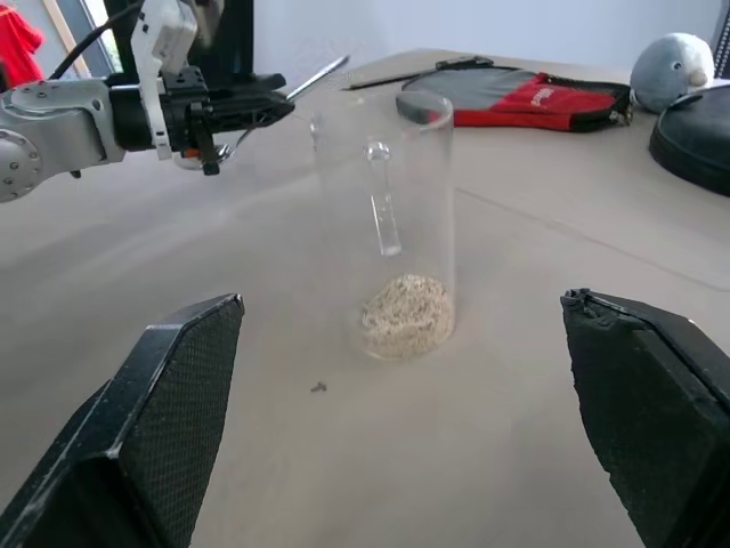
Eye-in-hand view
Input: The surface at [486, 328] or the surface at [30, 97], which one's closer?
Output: surface at [486, 328]
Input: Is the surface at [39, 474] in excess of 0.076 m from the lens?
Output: nope
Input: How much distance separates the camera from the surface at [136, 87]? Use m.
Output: 0.317
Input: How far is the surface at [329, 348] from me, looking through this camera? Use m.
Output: 0.231
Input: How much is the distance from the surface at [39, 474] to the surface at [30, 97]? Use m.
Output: 0.335
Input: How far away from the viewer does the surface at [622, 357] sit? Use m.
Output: 0.074
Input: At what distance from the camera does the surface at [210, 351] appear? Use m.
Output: 0.082
